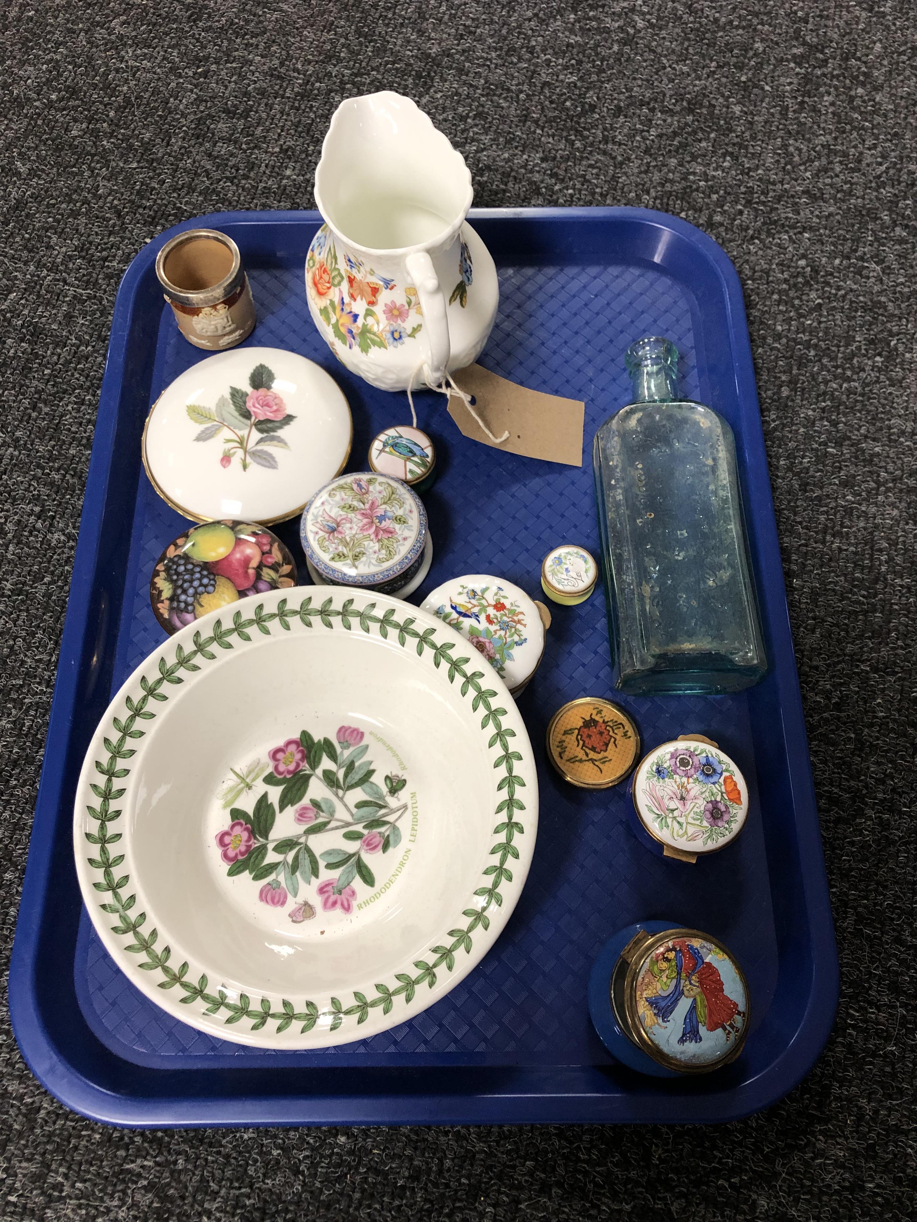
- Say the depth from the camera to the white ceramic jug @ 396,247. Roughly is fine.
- 50 centimeters
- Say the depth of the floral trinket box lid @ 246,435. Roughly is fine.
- 49 centimeters
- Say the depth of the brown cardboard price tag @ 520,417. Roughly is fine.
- 53 centimeters
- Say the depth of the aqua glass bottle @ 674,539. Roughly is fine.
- 49 centimeters
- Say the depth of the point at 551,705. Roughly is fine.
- 49 centimeters
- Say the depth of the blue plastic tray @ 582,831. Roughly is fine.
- 48 centimeters
